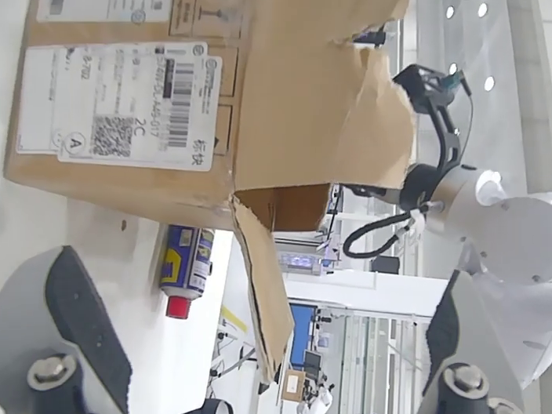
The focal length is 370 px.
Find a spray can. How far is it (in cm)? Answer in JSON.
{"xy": [187, 246], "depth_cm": 55.7}
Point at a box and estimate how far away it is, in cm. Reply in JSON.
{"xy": [191, 79], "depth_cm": 22.5}
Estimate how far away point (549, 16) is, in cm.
520.8
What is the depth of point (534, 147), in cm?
554.1
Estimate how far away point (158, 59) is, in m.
0.230
